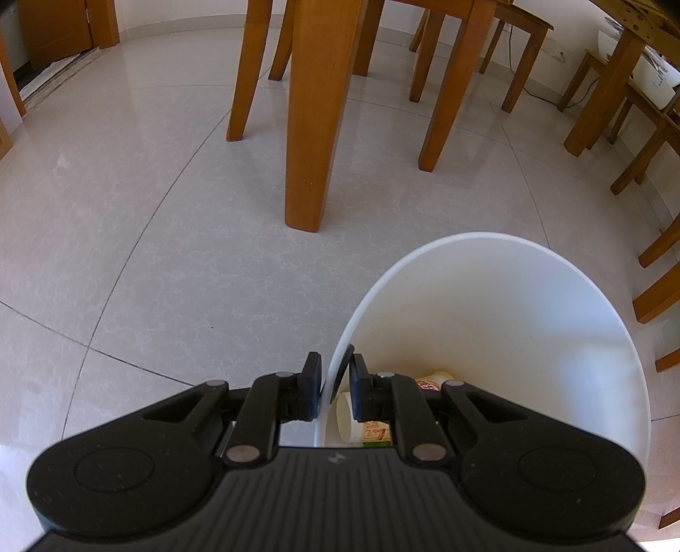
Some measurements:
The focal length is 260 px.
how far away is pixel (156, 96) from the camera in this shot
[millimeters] 675 millimeters from the camera.
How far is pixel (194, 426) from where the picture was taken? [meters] Pixel (194, 426) sits about 0.059 meters away.
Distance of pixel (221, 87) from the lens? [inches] The camera is 26.9 inches from pixel (221, 87).
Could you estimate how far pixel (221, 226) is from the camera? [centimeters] Roughly 40.6 centimeters.
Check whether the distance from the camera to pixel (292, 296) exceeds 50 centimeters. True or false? false
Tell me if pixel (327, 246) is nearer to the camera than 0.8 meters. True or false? true
